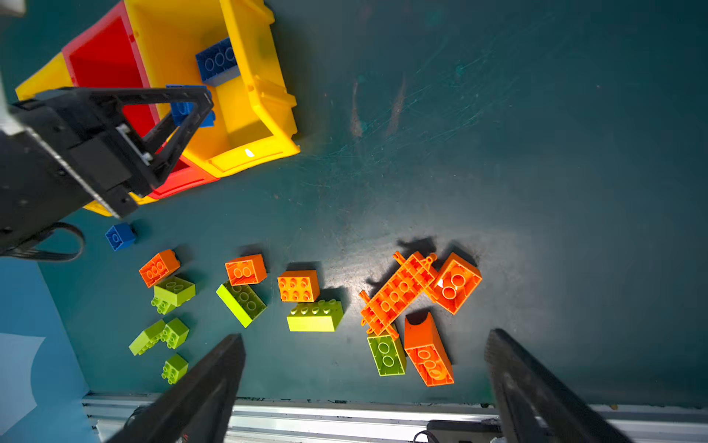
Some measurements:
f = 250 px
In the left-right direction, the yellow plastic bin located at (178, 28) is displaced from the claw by 200 mm to the left.
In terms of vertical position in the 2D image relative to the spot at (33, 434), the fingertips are further up.
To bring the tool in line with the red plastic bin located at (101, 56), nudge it left.
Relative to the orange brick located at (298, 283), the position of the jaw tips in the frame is lower.
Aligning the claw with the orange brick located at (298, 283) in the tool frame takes 69 mm to the left and 138 mm down.
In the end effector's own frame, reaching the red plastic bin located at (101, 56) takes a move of 304 mm to the left, 102 mm up and 285 mm forward.
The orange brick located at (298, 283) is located 236 mm from the end effector's fingertips.
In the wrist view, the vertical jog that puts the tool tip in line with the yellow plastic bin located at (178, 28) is 128 mm up.
